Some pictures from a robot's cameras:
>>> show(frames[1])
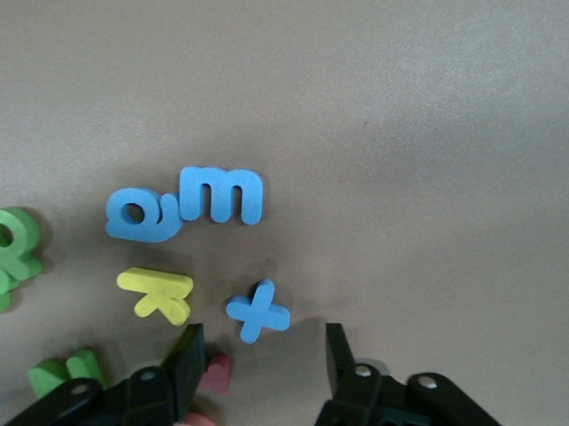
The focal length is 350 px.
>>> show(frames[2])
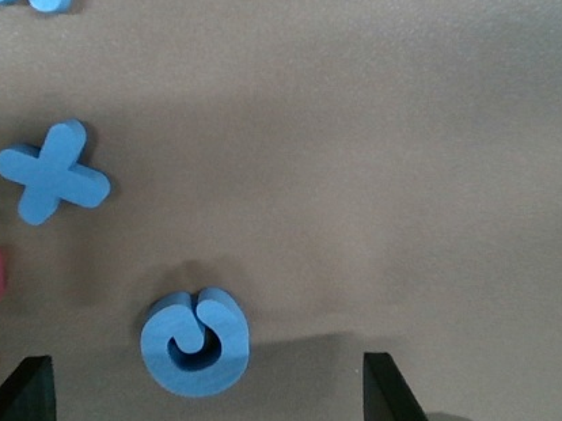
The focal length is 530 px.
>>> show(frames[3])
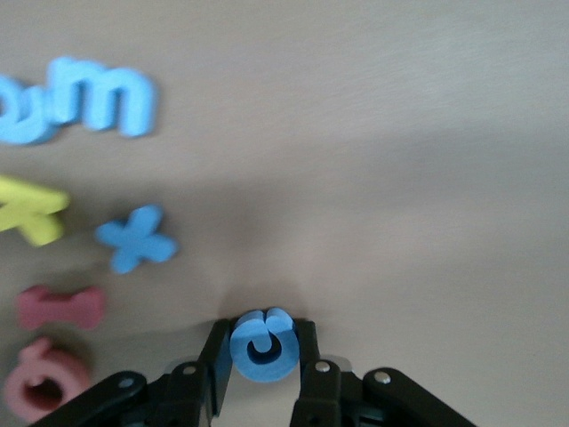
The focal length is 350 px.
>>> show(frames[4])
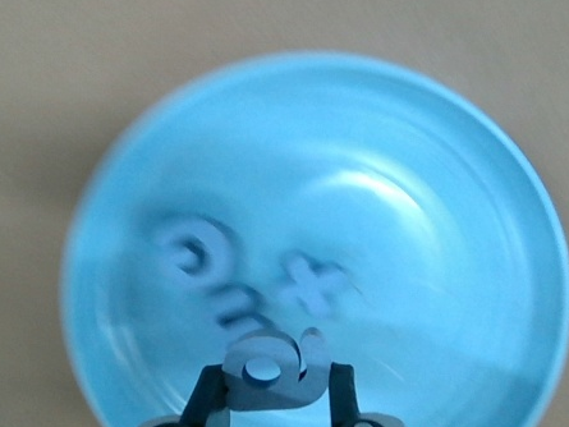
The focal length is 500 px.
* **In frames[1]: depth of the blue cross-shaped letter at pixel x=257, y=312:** 6.2 inches
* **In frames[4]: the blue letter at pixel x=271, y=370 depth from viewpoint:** 5.8 inches
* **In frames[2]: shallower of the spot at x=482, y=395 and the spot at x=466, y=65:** the spot at x=466, y=65
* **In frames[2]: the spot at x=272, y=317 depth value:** 6.3 inches
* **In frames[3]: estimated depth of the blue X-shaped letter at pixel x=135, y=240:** 5.5 inches
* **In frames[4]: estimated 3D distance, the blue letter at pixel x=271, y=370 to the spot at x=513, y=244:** 4.3 inches
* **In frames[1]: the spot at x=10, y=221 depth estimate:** 6.1 inches
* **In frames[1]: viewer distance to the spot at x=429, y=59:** 5.8 inches
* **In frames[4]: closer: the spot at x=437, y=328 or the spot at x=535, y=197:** the spot at x=535, y=197
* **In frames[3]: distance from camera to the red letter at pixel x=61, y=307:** 5.7 inches
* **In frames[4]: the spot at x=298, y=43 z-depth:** 7.8 inches
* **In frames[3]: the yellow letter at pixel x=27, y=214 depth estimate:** 5.4 inches
